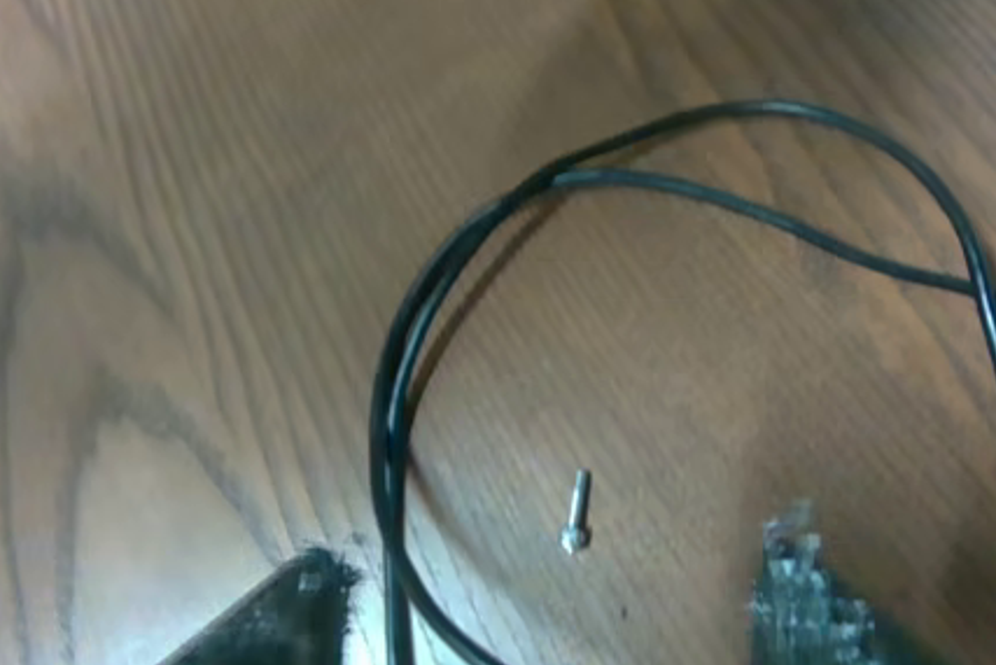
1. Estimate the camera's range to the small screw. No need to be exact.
213 mm
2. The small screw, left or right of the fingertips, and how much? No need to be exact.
12 mm right
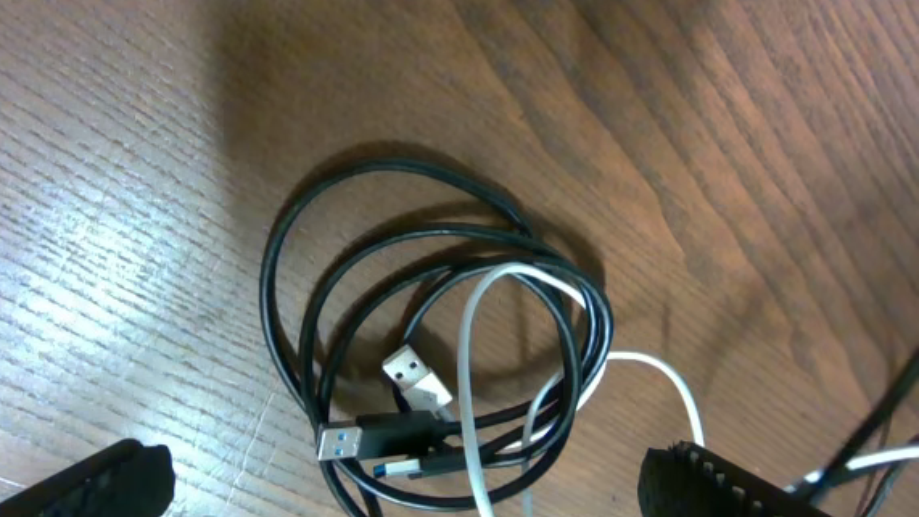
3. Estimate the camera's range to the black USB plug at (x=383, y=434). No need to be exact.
186 mm
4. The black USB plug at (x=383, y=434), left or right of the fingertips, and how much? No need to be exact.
8 mm left
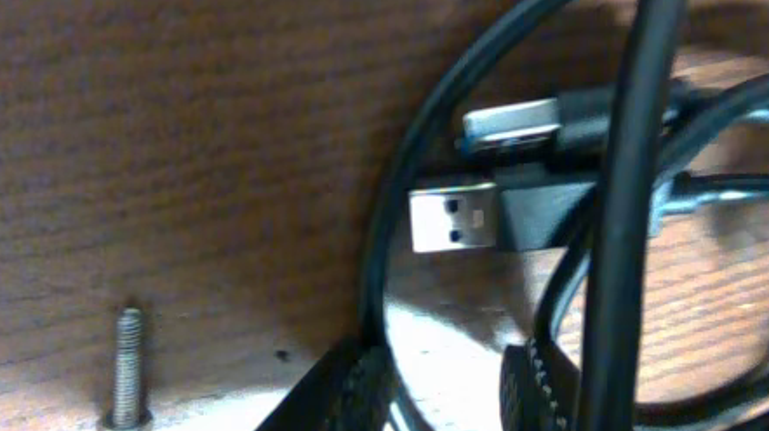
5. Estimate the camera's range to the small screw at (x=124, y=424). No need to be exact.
87 mm
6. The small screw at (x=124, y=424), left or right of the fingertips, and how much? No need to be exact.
49 mm left
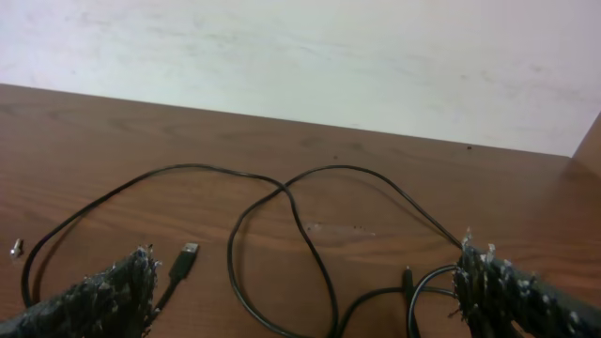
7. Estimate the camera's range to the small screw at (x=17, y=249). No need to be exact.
282 mm
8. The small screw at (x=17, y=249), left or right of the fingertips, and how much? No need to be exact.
263 mm left
